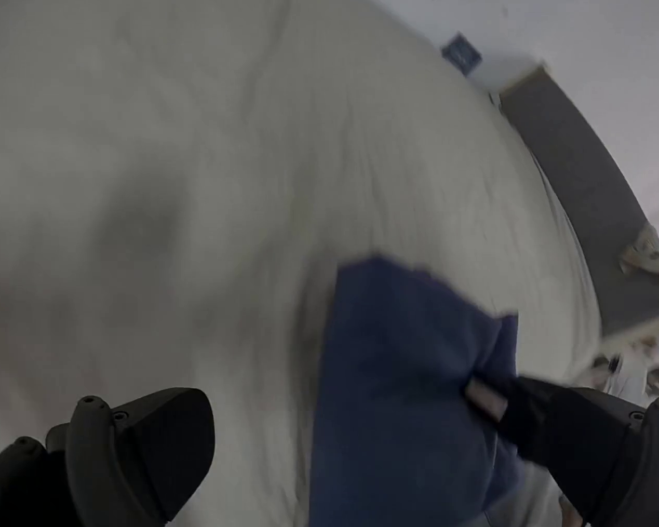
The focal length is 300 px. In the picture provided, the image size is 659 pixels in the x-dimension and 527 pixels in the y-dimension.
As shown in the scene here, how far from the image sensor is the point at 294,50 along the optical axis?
0.784ft

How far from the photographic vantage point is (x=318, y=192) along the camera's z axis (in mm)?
197

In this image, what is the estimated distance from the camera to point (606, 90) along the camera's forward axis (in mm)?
941

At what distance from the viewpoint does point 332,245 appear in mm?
189

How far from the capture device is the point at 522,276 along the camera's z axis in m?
0.392

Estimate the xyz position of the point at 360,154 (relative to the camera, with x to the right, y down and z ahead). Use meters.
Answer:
(0.025, -0.093, 0.242)

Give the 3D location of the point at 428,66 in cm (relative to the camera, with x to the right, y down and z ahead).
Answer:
(19.4, -41.2, 49.9)

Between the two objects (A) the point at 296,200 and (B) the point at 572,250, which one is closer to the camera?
(A) the point at 296,200

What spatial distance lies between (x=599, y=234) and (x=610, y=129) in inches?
55.70

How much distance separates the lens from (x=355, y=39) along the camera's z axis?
0.337 metres

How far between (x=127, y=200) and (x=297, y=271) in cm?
9.7

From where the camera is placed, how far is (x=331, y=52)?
0.916ft

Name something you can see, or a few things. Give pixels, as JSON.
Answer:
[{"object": "shirt", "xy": [389, 359]}]

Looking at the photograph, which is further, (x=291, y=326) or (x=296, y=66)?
(x=296, y=66)

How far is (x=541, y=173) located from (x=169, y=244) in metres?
1.055

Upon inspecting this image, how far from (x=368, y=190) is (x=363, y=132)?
68 millimetres

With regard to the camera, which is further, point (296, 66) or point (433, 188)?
point (433, 188)

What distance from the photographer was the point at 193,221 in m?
0.138
